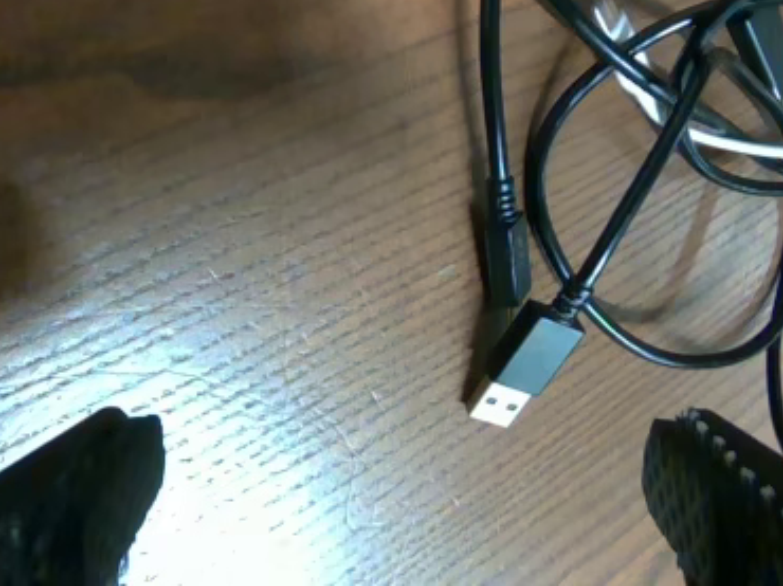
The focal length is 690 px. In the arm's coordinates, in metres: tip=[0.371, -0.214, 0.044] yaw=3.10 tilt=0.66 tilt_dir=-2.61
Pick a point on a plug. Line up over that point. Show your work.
Plug: pixel (542, 335)
Spot straight below the gripper: (260, 343)
Offset right in the picture ≈ 0.066 m
Offset up in the picture ≈ -0.005 m
Picture right, in the arm's axes = (cos(yaw), sin(yaw)) = (cos(3.10), sin(3.10)) = (-0.999, 0.042)
Picture up, in the arm's axes = (-sin(yaw), cos(yaw)) = (-0.042, -0.999)
Move = offset right × picture right + offset up × picture up = 0.066 × (-0.999, 0.042) + (-0.005) × (-0.042, -0.999) = (-0.066, 0.008) m
New position = tip + move = (0.371, -0.214) + (-0.066, 0.008) = (0.305, -0.206) m
Distance to move = √((-0.066)² + 0.008²) = 0.066 m
Lined up already (within 0.02 m)? 0.066 ≥ 0.02, so no
